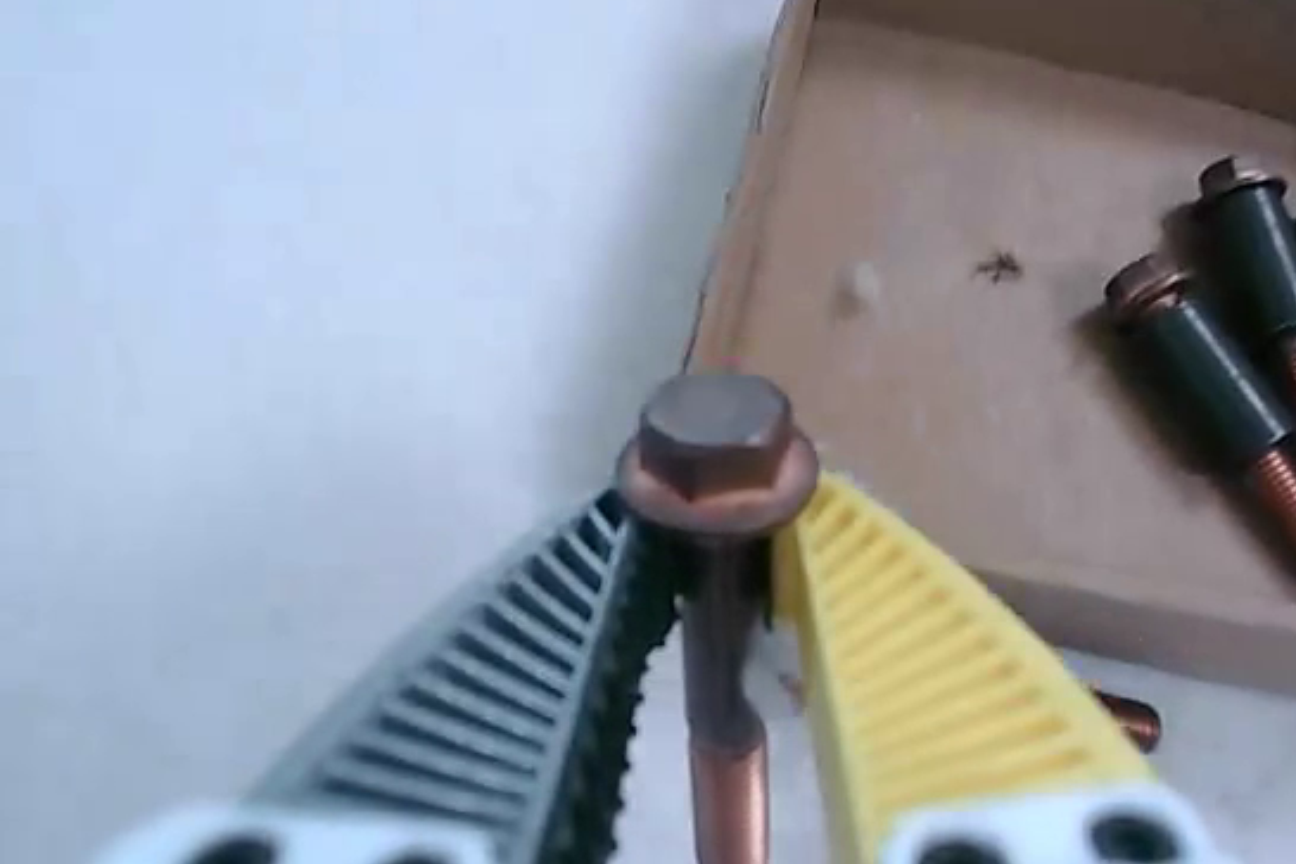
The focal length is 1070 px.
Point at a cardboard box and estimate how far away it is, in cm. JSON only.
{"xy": [1014, 74], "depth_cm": 30.2}
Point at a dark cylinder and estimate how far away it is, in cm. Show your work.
Pixel: (1242, 210)
Opposite edges: (1228, 161), (1287, 331)
Apparent span = sqrt((1287 - 1228)**2 + (331 - 161)**2) = 180 px
True span ~ 4.7 cm
Distance = focal length * true span / apparent span = 1070 * 4.7 / 180 = 27.9 cm
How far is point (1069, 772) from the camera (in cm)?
8.2
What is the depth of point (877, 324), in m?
0.27
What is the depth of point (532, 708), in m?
0.09
